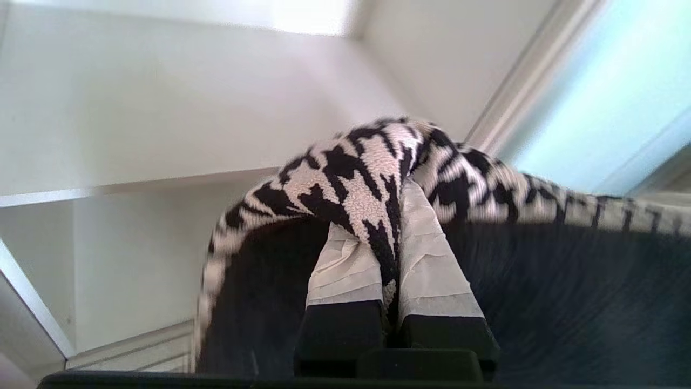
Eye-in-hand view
closer to viewer the spot at pixel (83, 313) vs the spot at pixel (61, 325): spot at pixel (61, 325)
farther from lens, the spot at pixel (434, 25) or the spot at pixel (85, 232): spot at pixel (85, 232)
the spot at pixel (127, 354) distance from lens (cm): 70
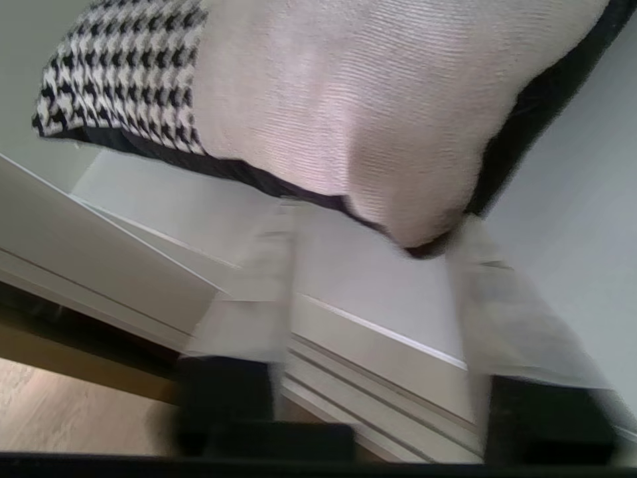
closer to viewer the spot at pixel (188, 130) vs the spot at pixel (395, 132): spot at pixel (395, 132)
farther from lens, the spot at pixel (455, 68) or the spot at pixel (289, 160): spot at pixel (289, 160)
the spot at pixel (253, 76) distance from lens (cm): 17
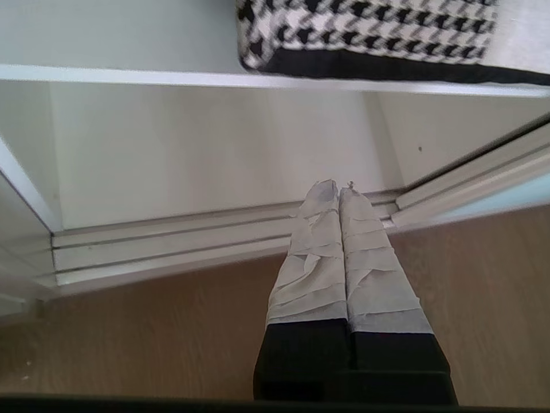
closer to viewer the spot at pixel (473, 373) vs the spot at pixel (3, 330): spot at pixel (3, 330)
farther from lens, the spot at pixel (40, 46) or the spot at pixel (436, 301): spot at pixel (436, 301)
the spot at pixel (519, 276) distance from lens (cm): 108
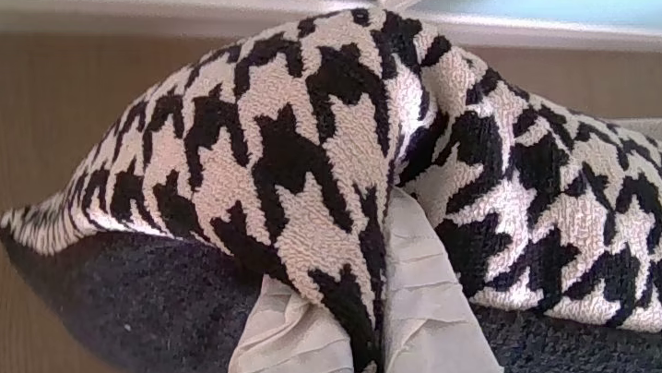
the spot at pixel (42, 101) distance from lens (cm): 62
